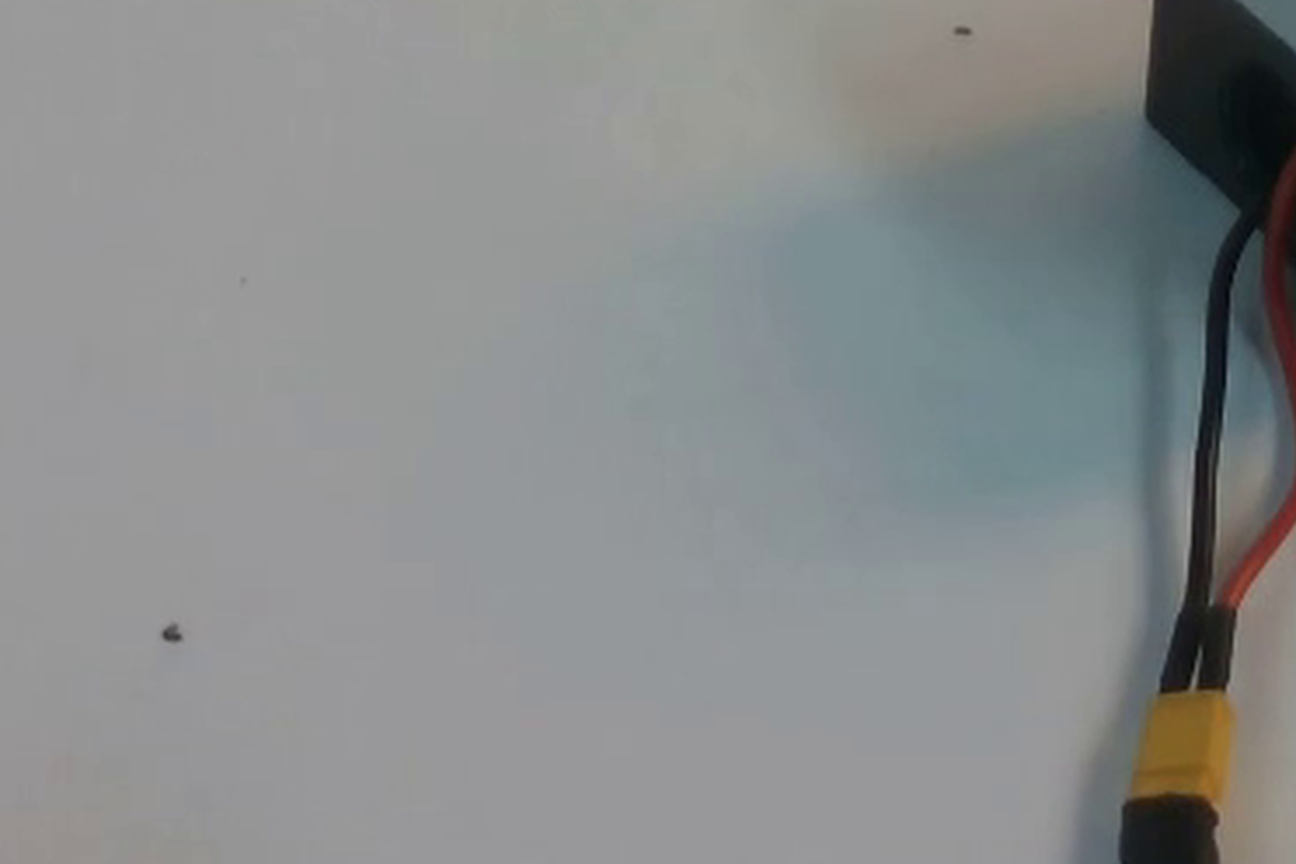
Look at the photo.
Question: Determine the physical width of the yellow connector. I need it in cm. A rough figure will do.
Answer: 1

